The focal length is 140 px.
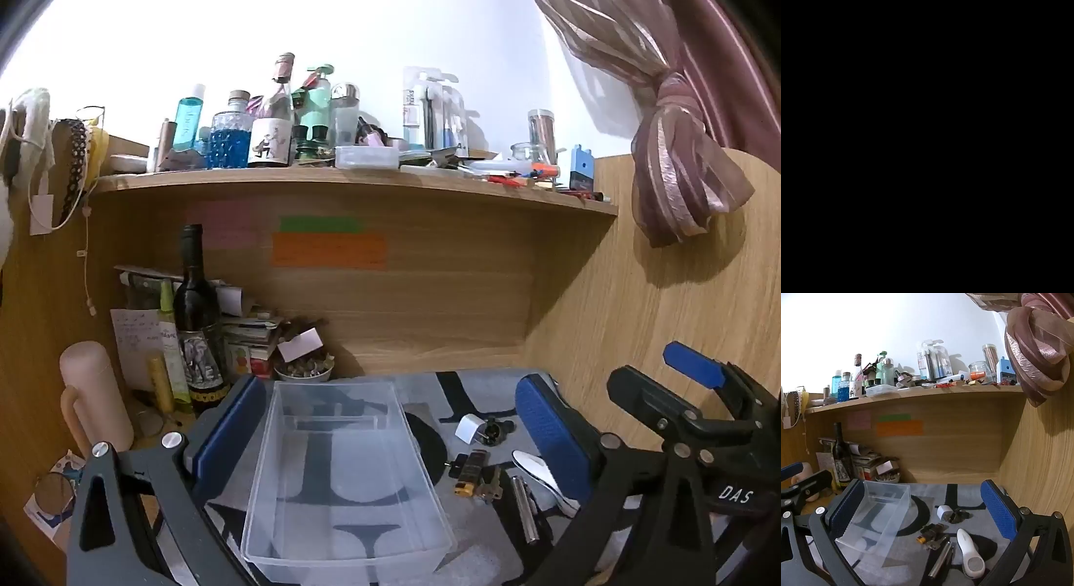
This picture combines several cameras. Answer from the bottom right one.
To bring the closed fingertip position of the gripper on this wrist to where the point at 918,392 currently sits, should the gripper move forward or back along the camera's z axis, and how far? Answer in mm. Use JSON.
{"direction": "forward", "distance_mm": 186}

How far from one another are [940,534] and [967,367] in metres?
0.587

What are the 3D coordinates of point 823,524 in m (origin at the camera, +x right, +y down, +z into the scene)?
(-0.055, 0.045, 0.048)

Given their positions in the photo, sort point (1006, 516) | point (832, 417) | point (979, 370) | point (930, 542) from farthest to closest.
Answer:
1. point (832, 417)
2. point (979, 370)
3. point (930, 542)
4. point (1006, 516)

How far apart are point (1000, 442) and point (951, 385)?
34.4 cm

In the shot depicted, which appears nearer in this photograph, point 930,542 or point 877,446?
point 930,542

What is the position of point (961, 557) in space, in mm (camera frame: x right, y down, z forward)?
(77, 254, 214)

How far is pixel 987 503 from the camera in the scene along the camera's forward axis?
0.092 meters

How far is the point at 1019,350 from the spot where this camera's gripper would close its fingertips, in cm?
19.1

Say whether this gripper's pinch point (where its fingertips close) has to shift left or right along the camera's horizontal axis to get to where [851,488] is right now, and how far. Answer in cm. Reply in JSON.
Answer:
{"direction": "left", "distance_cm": 5.0}

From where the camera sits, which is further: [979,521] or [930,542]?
[979,521]

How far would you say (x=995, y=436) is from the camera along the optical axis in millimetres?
508

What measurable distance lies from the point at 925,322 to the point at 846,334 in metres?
0.481

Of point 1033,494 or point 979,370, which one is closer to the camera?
point 1033,494

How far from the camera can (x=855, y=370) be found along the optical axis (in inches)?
15.14

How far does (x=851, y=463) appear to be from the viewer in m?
0.481

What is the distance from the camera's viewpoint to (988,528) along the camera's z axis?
11.33 inches

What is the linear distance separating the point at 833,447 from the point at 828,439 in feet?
0.316

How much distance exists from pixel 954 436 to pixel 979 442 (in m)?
0.104

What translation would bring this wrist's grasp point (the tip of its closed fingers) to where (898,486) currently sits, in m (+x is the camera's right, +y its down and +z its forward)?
(-0.086, 0.108, 0.284)

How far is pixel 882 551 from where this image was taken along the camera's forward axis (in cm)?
20.3

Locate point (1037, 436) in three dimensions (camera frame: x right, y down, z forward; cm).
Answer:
(24.7, -0.9, 23.8)

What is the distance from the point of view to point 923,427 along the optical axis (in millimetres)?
554

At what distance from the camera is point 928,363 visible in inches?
17.99

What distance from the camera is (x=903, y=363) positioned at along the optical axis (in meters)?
0.532

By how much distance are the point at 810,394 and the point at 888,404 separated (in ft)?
1.249

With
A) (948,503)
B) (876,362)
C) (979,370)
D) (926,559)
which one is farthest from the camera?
(876,362)
